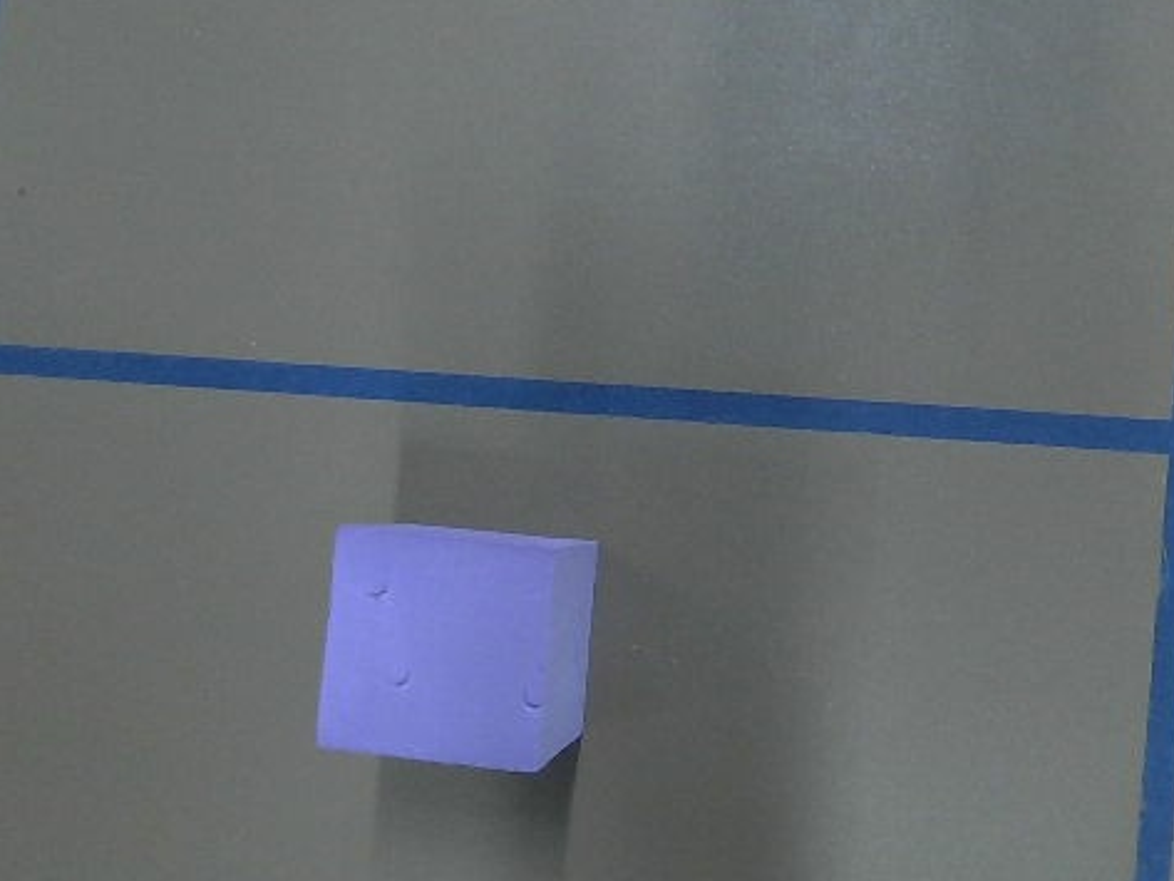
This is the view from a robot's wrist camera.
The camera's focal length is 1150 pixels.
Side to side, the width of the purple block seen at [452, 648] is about 7.7 cm.
